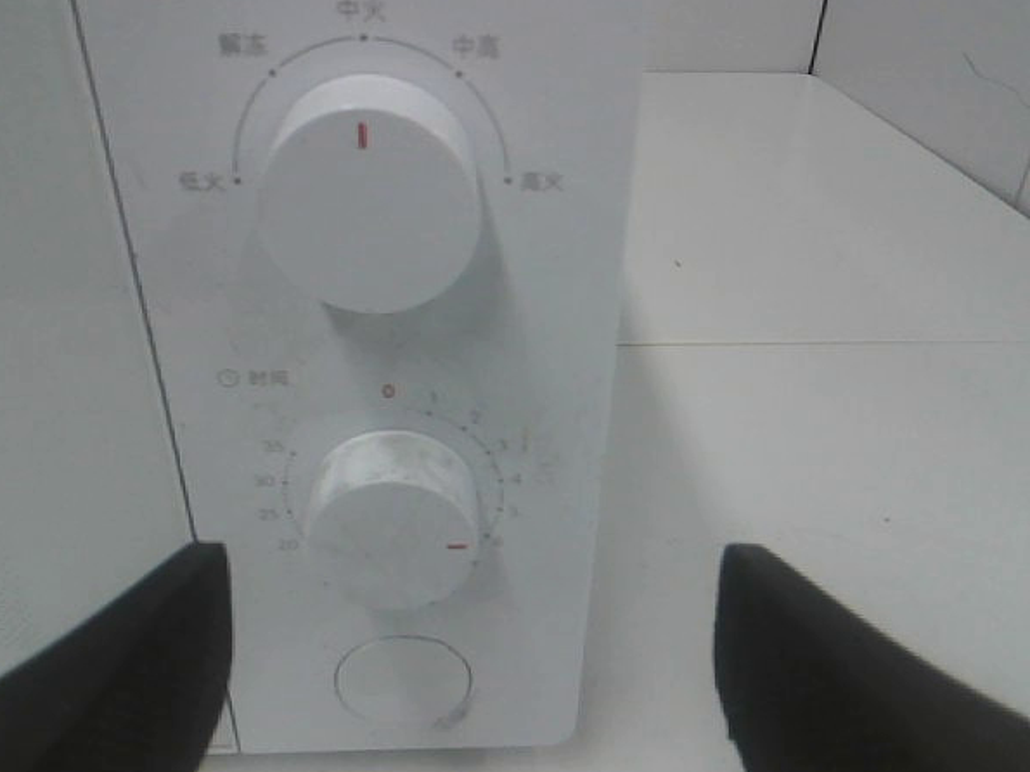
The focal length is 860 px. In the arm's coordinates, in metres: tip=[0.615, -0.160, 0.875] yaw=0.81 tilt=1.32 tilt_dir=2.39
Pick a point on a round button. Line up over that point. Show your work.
Round button: pixel (399, 682)
Where the gripper would land: below the picture
Offset right in the picture ≈ -0.020 m
Offset up in the picture ≈ 0.060 m
Picture right, in the arm's axes = (cos(yaw), sin(yaw)) = (cos(0.81), sin(0.81)) = (0.689, 0.724)
Picture up, in the arm's axes = (-sin(yaw), cos(yaw)) = (-0.724, 0.689)
Move = offset right × picture right + offset up × picture up = -0.020 × (0.689, 0.724) + 0.060 × (-0.724, 0.689) = (-0.057, 0.027) m
Goal = tip + move = (0.615, -0.160) + (-0.057, 0.027) = (0.558, -0.133) m
Distance to move = √((-0.057)² + 0.027²) = 0.063 m
Lined up before the move (within 0.02 m)? 0.063 ≥ 0.02, so no
